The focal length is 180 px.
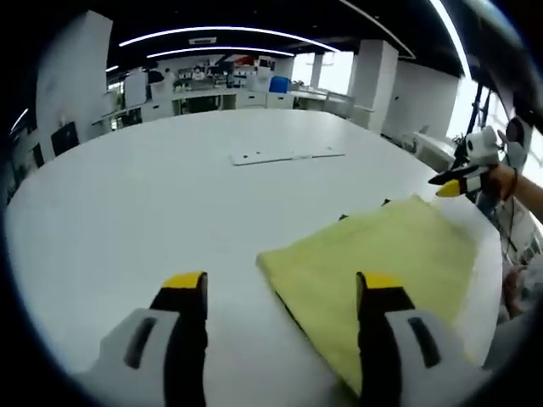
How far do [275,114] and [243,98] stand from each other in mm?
1497

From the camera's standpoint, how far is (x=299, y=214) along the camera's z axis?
0.25 metres

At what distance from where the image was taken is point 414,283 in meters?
0.16

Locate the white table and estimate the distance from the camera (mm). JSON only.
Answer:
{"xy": [153, 195], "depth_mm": 241}

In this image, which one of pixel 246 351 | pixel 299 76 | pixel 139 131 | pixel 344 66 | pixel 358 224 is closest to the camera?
pixel 246 351

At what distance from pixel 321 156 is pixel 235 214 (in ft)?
0.92

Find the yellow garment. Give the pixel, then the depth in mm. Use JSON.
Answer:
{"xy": [386, 263], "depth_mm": 183}

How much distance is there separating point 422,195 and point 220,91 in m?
2.46

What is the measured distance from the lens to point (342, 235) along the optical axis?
217 mm

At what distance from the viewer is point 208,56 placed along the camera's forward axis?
430.3 centimetres

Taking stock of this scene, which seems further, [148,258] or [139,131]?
[139,131]

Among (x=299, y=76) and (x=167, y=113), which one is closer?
(x=167, y=113)

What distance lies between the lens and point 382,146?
622 mm

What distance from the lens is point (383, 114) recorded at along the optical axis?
11.820ft

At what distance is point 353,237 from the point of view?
8.41 inches

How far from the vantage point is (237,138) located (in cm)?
46.0

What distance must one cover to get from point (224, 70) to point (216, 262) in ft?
20.16

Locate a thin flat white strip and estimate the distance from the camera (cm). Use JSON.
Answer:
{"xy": [287, 155], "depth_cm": 39.5}

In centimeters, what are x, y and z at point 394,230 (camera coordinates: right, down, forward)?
(17.7, 4.6, 23.1)

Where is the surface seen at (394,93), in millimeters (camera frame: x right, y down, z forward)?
(3220, -2995, 3606)
